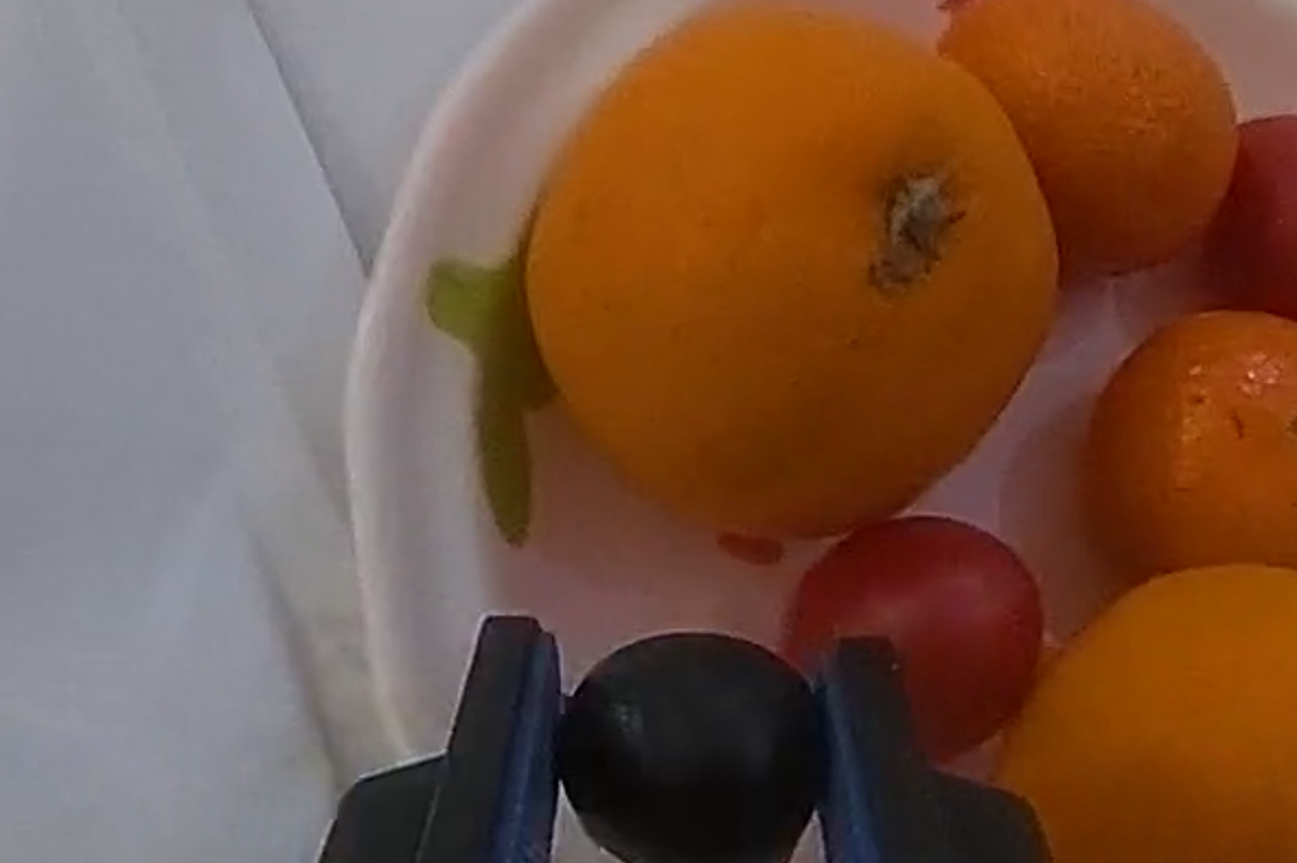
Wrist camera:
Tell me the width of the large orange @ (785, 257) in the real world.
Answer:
Around 5.7 cm.
